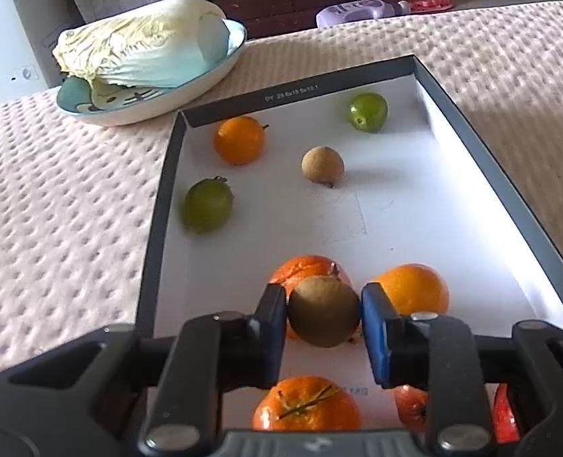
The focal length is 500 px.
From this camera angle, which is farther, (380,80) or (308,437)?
(380,80)

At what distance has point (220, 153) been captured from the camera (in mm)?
333

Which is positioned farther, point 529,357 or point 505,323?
point 505,323

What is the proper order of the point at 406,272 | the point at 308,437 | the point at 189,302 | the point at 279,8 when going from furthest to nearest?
the point at 279,8
the point at 189,302
the point at 406,272
the point at 308,437

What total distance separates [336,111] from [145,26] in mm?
204

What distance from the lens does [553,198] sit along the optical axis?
0.817ft

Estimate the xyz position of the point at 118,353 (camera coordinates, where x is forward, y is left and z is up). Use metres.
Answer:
(0.081, 0.028, -0.022)

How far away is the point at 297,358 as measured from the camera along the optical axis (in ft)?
0.708

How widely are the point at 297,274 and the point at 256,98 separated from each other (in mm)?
167

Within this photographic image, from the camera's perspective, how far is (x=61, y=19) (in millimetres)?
1765

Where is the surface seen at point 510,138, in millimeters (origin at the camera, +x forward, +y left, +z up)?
(296, -149, 57)

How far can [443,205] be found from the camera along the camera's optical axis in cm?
26.6

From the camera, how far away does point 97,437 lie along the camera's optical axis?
5.8cm

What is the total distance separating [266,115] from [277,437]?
299 mm

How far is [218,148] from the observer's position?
333mm

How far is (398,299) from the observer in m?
0.191

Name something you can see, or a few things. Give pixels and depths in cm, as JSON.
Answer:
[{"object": "brown round fruit", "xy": [324, 311], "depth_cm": 12.9}, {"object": "dark-rimmed tray", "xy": [481, 160], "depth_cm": 23.8}]

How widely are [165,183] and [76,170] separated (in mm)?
162
